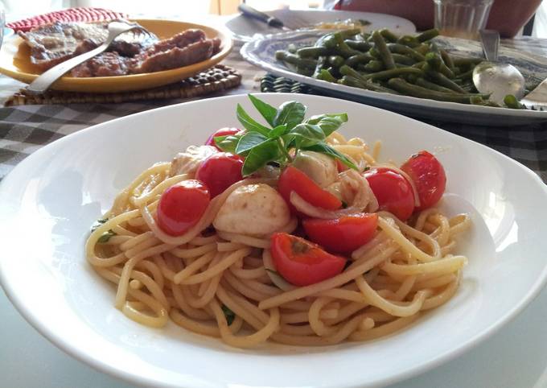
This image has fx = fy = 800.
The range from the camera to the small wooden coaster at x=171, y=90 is 0.703 m.
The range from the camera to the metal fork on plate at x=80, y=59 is 0.676 m.
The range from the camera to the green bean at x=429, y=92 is 0.648 m.
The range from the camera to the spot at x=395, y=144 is 0.539 m.
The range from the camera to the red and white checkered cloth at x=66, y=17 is 0.918 m.
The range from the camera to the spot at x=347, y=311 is 0.443 m.
